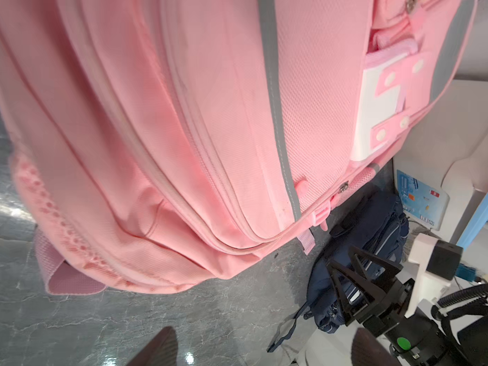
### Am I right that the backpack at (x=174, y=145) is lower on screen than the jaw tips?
No.

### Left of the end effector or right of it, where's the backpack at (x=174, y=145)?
Left.

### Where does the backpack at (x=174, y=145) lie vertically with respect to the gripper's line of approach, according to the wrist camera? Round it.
Go 2 inches up.

